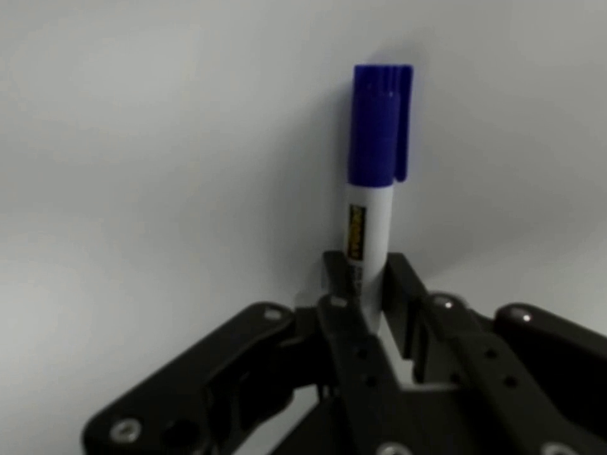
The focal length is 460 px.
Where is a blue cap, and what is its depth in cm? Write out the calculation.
Pixel: (383, 81)
Edges: (376, 186), (383, 65)
Size in the image = √((383 − 376)² + (186 − 65)²) = 121 px
Physical size ≈ 3.6 cm
Depth = focal length × physical size / size in the image = 460 × 3.6 / 121 = 13.7 cm
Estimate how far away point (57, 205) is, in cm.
17.6
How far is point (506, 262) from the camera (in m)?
0.176
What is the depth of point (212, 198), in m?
0.172
